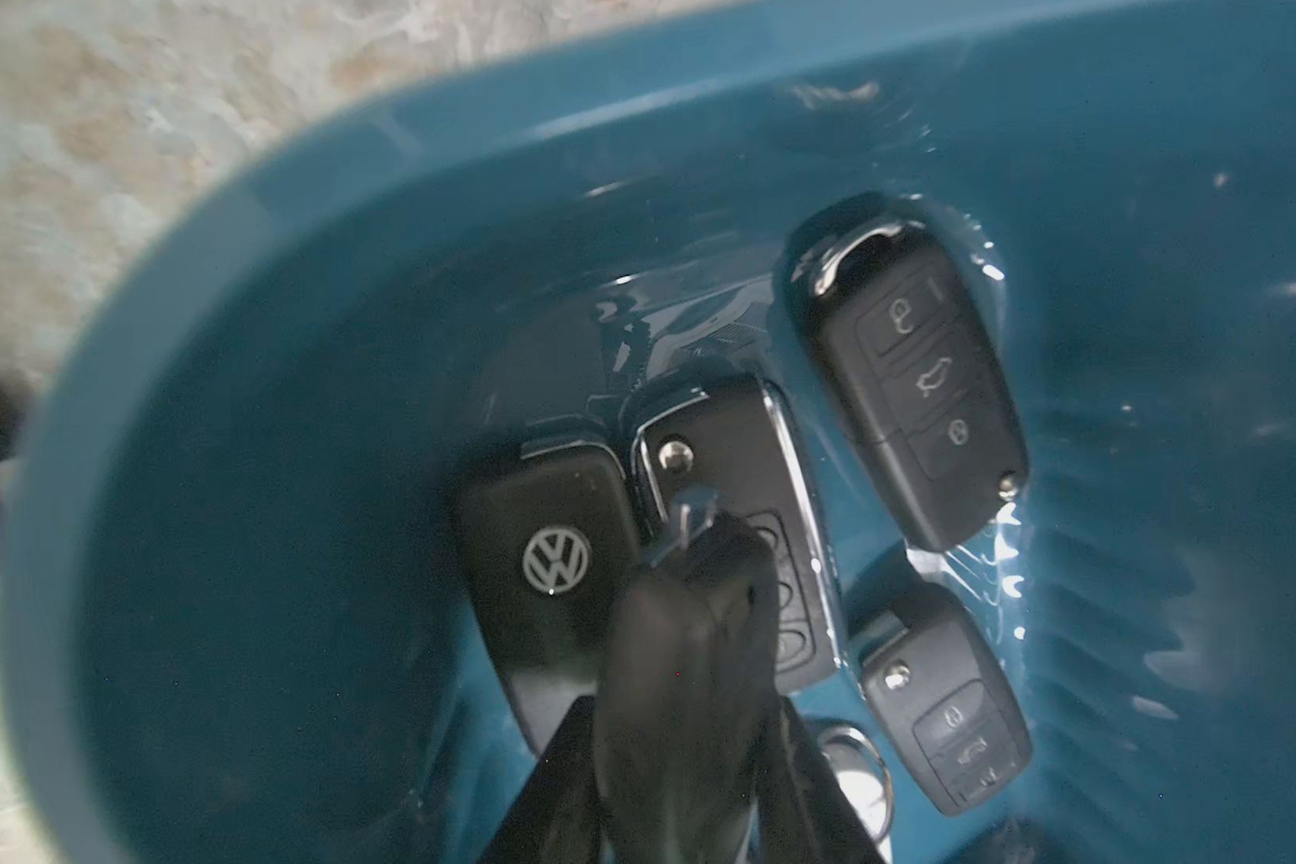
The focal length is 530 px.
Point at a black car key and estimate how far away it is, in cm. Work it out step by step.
Pixel: (893, 335)
Endpoints: (849, 232), (980, 528)
Span in the image = √((980 - 849)² + (528 - 232)²) = 324 px
True span ≈ 6.7 cm
Depth = focal length × true span / span in the image = 530 × 6.7 / 324 = 11.0 cm
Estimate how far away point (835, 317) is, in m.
0.100
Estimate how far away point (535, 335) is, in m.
0.099
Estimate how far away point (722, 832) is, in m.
0.078
